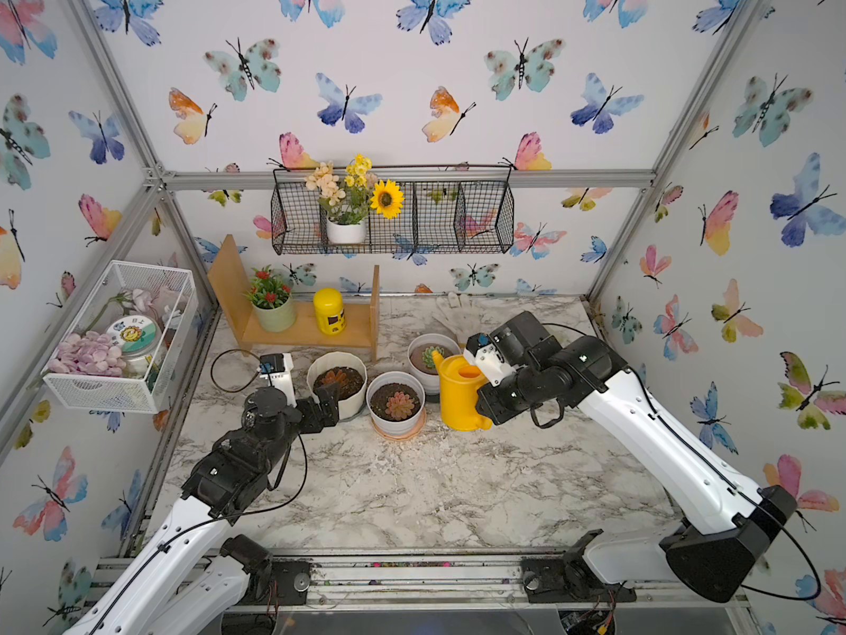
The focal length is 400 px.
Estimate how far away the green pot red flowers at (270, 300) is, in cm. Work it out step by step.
Edges: (251, 308), (290, 291)
True span ≈ 10.4 cm
Span in pixels = √((290 - 251)² + (308 - 291)²) = 43 px
Distance = focal length · true span / span in pixels = 400 · 10.4 / 43 = 96.7 cm
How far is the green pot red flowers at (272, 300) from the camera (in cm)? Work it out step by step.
Edges: (257, 268), (286, 333)
True span ≈ 18.3 cm
Span in pixels = √((286 - 257)² + (333 - 268)²) = 71 px
Distance = focal length · true span / span in pixels = 400 · 18.3 / 71 = 103.1 cm
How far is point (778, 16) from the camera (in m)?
0.688
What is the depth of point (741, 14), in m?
0.714
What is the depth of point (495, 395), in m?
0.641
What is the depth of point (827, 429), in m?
0.593
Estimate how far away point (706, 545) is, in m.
0.409
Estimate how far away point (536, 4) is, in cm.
72.4
